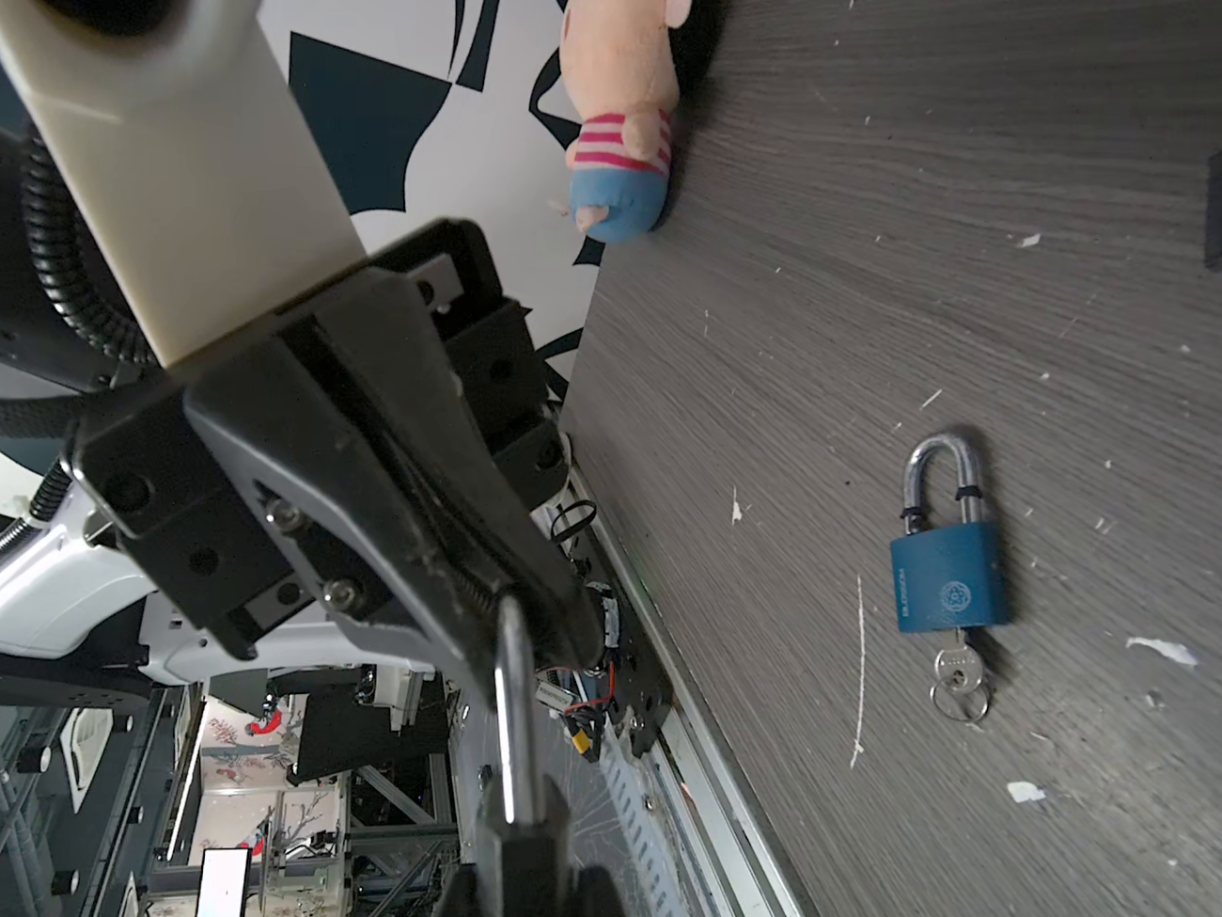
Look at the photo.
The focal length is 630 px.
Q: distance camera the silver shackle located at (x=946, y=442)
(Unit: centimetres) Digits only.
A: 23.8
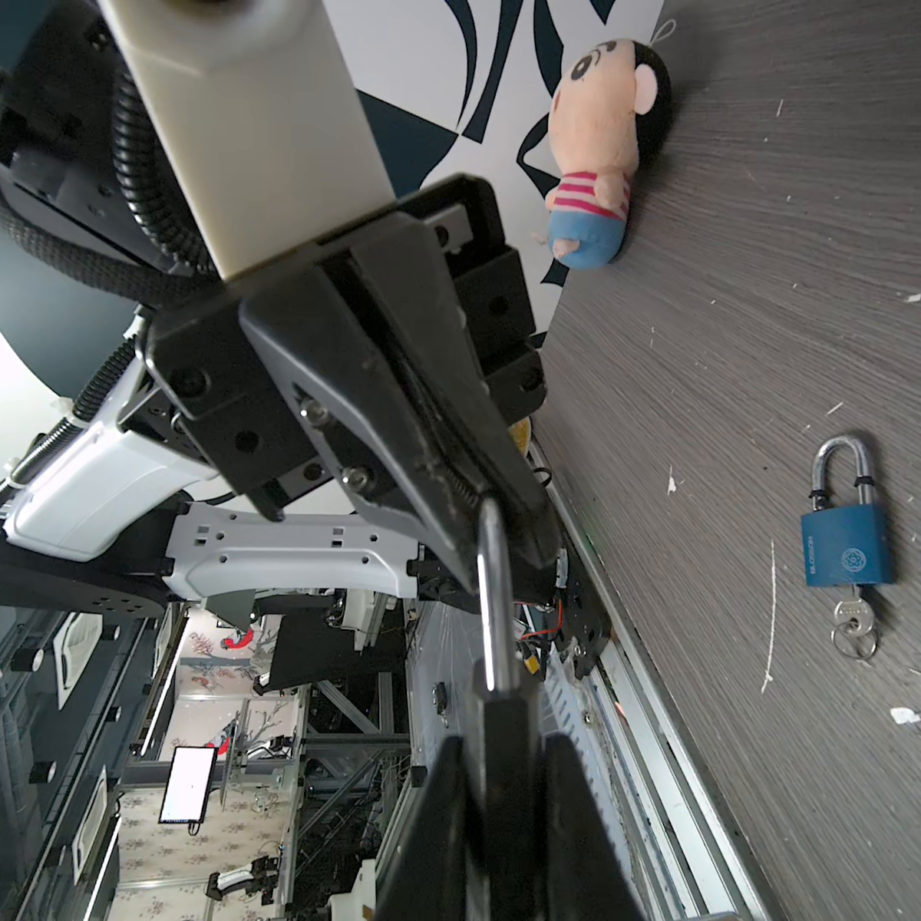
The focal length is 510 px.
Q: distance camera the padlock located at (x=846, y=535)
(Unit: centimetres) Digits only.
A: 24.3
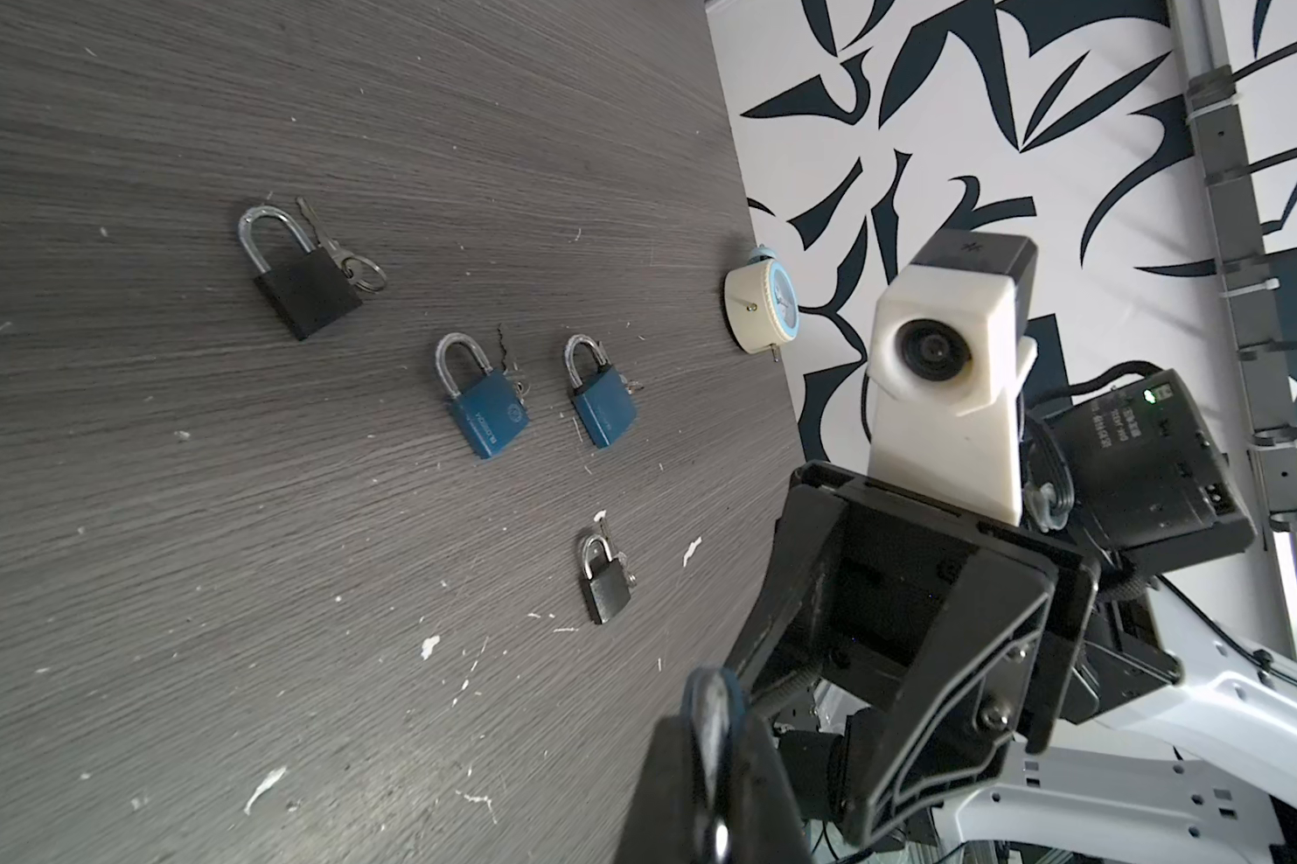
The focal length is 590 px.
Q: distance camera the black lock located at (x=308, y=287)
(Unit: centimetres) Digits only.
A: 25.4
